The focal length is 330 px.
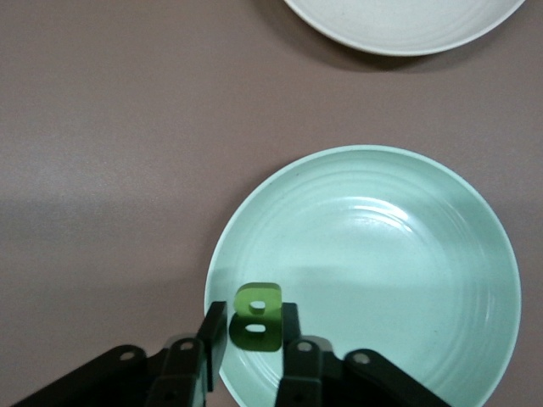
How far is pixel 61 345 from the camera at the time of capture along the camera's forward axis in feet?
0.731

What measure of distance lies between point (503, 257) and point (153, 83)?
255mm

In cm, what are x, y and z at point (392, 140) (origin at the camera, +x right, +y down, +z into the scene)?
(8.2, -4.6, 22.8)

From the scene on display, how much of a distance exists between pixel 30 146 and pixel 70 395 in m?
0.188

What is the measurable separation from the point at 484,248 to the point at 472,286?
0.027m

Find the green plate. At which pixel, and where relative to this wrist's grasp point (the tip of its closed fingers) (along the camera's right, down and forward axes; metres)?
(475, 229), offset (0.141, -0.048, 0.047)

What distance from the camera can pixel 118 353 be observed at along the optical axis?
11.5cm

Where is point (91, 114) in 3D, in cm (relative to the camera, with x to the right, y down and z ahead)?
(-12.3, -6.3, 22.0)

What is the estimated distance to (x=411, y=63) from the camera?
227 mm

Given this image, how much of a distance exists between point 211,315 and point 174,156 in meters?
0.118

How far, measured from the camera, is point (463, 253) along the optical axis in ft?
0.715

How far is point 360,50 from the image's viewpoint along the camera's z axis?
0.226m

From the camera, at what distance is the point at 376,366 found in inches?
4.15

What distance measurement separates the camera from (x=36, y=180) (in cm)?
22.0

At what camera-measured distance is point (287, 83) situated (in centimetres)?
22.5
